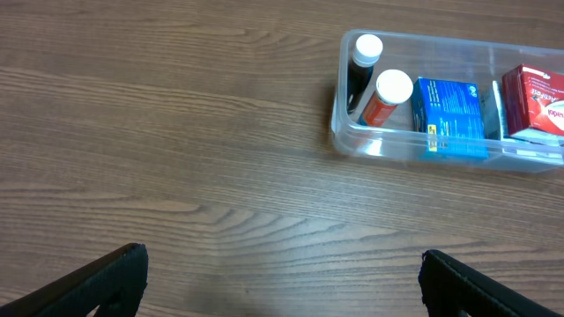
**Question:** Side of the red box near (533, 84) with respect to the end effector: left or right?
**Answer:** right

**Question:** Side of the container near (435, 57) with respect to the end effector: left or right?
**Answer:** right

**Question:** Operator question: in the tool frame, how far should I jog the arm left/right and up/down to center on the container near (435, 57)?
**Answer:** 194 mm right / 29 mm up

